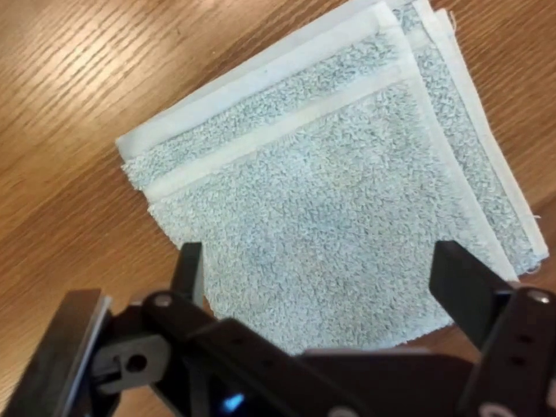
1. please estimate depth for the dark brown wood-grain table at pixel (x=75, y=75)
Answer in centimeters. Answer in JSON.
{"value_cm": 22.6}
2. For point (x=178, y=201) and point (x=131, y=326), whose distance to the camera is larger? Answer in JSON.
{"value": "point (x=178, y=201)"}
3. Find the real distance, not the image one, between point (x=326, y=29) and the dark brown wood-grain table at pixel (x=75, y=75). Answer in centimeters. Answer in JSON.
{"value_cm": 13.7}
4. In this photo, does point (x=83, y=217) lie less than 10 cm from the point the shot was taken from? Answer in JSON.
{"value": false}
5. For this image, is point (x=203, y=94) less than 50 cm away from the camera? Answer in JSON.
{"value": true}
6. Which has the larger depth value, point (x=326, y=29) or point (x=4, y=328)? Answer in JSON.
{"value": "point (x=4, y=328)"}
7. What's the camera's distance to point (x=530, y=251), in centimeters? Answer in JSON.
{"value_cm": 25.6}
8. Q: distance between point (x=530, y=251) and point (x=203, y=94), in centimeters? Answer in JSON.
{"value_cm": 20.8}
